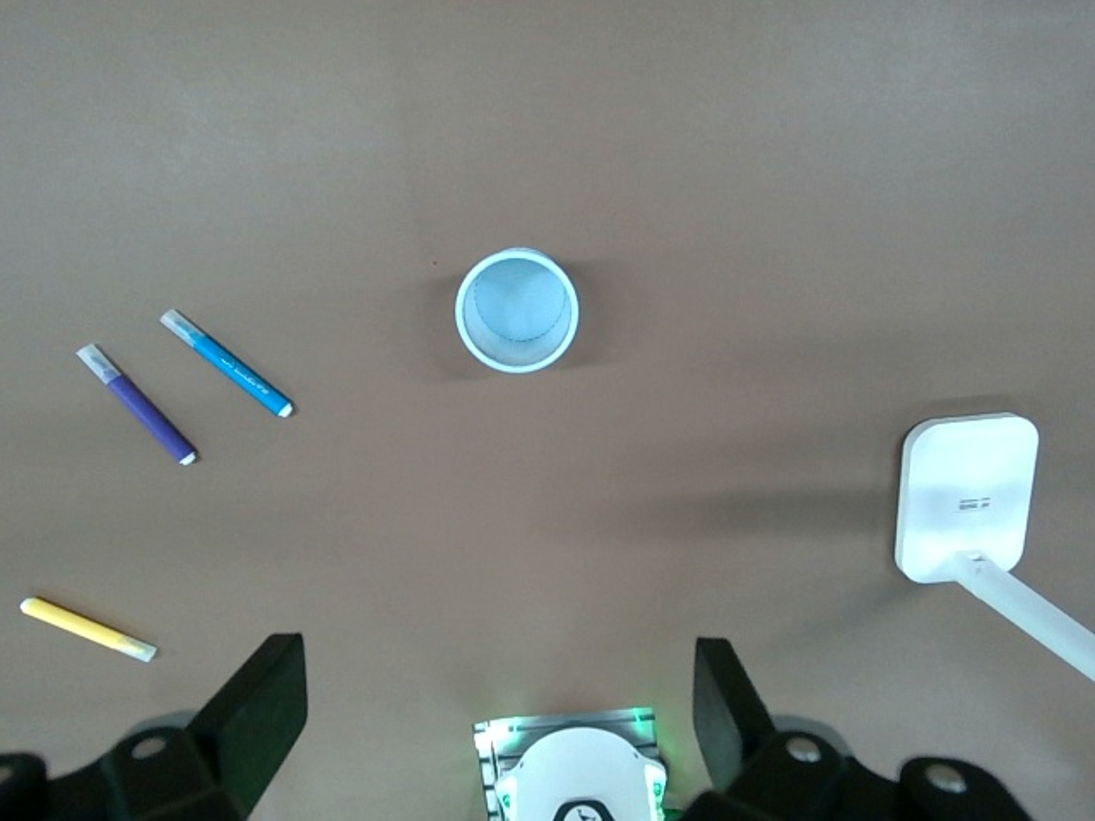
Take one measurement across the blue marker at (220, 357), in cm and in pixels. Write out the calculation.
True size ≈ 13.7 cm
Opposite edges: (165, 313), (290, 413)
Size in pixels = √((290 - 165)² + (413 - 313)²) = 160 px
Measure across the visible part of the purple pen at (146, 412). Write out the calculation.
True size ≈ 13.5 cm
Opposite edges: (84, 347), (192, 461)
Size in pixels = √((192 - 84)² + (461 - 347)²) = 157 px
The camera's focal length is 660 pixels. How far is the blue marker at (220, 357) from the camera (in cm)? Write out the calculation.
Depth = focal length × true size / size in pixels = 660 × 13.7 / 160 = 56.5 cm
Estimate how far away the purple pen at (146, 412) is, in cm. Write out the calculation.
Depth = focal length × true size / size in pixels = 660 × 13.5 / 157 = 56.8 cm
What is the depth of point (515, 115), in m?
0.533
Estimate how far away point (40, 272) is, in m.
0.566
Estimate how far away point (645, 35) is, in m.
0.516
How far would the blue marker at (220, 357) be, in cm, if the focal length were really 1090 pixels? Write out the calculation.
Depth = focal length × true size / size in pixels = 1090 × 13.7 / 160 = 93.3 cm
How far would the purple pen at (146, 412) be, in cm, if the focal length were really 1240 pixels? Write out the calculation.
Depth = focal length × true size / size in pixels = 1240 × 13.5 / 157 = 106.6 cm
